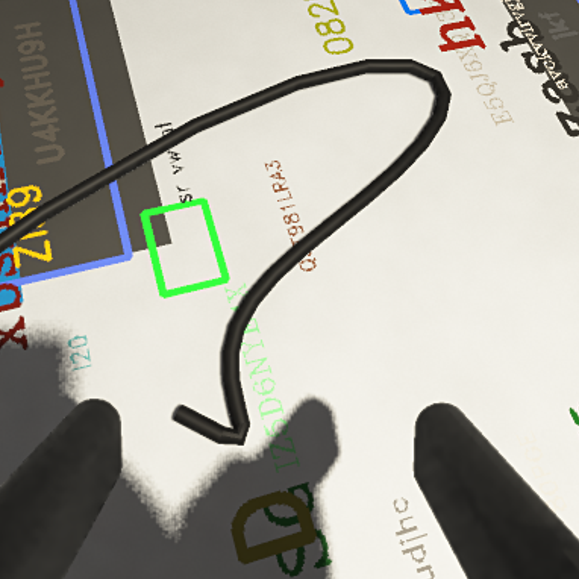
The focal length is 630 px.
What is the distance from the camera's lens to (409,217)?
238 mm

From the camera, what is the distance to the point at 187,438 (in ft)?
0.652

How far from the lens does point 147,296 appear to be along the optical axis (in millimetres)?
216

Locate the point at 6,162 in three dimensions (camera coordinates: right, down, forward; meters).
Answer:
(-0.107, -0.048, 0.232)

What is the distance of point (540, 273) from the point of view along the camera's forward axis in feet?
0.768

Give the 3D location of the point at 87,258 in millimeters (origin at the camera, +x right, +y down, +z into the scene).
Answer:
(-72, -11, 220)

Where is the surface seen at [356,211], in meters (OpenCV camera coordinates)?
(0.025, -0.029, 0.233)

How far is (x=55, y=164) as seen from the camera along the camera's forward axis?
0.234 m

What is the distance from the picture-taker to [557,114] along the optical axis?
0.869ft

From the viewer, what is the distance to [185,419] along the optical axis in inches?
7.71

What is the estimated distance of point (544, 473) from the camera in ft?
0.674

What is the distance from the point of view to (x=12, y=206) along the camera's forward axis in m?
0.225
